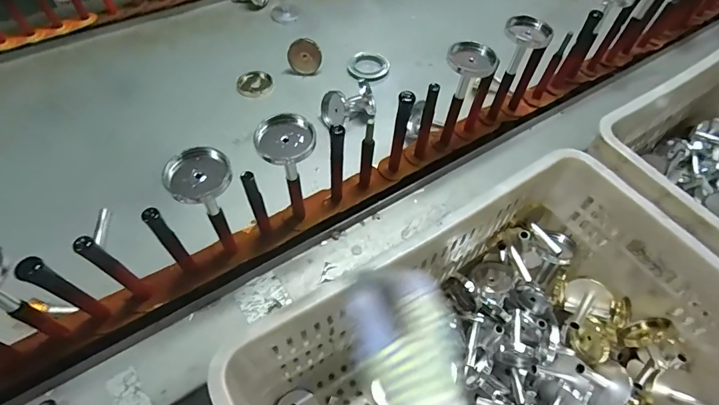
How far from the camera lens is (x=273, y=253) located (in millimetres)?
561

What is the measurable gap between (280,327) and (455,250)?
0.803ft

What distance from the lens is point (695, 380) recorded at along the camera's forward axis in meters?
0.518

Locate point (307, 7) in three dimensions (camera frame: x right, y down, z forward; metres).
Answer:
(-0.120, -0.452, 0.957)

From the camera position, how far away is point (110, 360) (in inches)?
19.06

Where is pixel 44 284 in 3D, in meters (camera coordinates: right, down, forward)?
(-0.307, 0.080, 0.403)

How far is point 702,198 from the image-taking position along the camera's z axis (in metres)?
0.806

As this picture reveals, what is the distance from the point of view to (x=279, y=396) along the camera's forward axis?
0.600 meters

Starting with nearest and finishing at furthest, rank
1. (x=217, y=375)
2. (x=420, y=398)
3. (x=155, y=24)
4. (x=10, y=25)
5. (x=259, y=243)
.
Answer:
(x=420, y=398)
(x=217, y=375)
(x=259, y=243)
(x=10, y=25)
(x=155, y=24)

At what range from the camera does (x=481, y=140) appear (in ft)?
2.320

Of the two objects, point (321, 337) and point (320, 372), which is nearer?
point (321, 337)

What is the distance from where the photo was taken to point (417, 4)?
1055 mm

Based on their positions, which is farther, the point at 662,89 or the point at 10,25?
the point at 10,25

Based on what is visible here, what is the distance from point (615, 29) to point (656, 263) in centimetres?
41.5

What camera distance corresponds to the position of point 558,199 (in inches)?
23.07

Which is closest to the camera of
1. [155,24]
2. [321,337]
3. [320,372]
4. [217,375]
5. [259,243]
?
[217,375]

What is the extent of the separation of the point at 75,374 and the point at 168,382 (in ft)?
0.348

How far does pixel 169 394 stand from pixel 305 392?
8.12 inches

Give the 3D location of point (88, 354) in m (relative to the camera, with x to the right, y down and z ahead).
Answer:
(-0.313, 0.176, 0.477)

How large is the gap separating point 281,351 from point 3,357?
0.311m

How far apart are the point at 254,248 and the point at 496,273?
0.381 meters

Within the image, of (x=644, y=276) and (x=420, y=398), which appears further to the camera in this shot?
(x=644, y=276)

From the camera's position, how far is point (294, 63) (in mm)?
791
